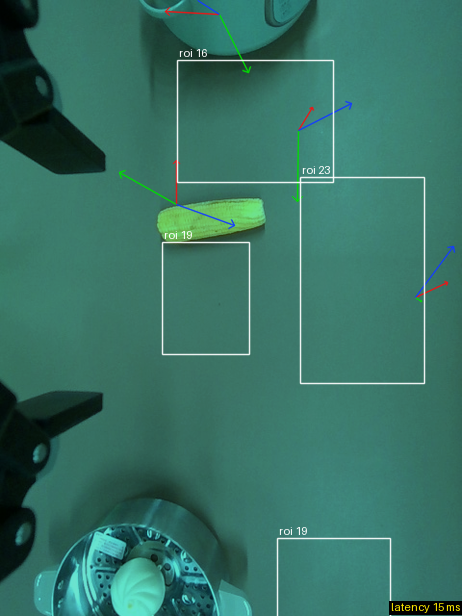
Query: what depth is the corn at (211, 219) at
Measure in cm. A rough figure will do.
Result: 52 cm
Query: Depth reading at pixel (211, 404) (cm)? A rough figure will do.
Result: 56 cm
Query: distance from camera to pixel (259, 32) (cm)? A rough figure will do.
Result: 50 cm
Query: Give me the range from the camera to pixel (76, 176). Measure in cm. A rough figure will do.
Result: 61 cm
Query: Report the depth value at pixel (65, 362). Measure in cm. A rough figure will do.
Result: 60 cm
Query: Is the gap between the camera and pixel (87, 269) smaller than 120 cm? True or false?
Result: True
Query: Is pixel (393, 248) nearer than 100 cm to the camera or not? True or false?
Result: True
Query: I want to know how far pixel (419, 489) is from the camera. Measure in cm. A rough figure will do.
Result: 50 cm
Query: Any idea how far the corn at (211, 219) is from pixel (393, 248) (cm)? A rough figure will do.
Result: 26 cm
